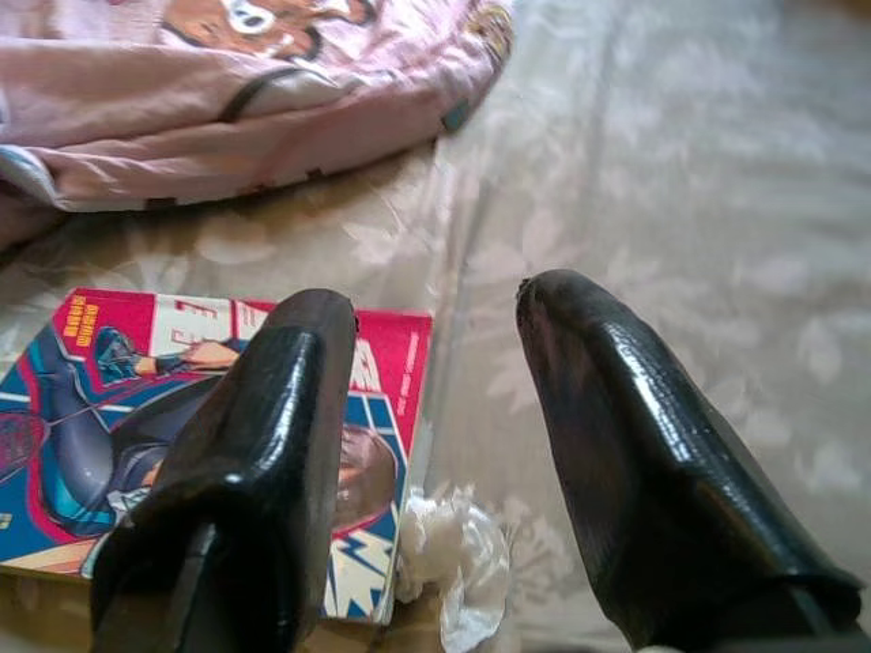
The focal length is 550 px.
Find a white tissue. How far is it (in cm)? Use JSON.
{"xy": [452, 544], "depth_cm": 21.6}
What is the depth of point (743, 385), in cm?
27.2
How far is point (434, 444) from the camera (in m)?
0.255
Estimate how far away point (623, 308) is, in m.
0.078
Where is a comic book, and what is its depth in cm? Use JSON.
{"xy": [138, 359], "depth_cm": 27.9}
